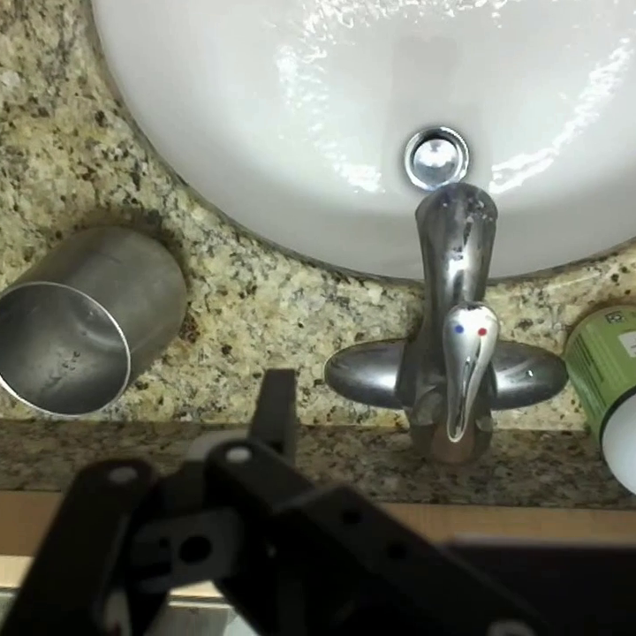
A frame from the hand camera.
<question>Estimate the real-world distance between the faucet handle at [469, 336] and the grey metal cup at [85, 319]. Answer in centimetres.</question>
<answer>23.4 cm</answer>
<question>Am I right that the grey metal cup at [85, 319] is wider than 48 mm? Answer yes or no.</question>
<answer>yes</answer>
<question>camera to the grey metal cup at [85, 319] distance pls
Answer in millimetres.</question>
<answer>395 mm</answer>
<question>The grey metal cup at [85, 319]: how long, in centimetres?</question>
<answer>11.8 cm</answer>
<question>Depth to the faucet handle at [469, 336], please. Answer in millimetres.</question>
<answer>315 mm</answer>
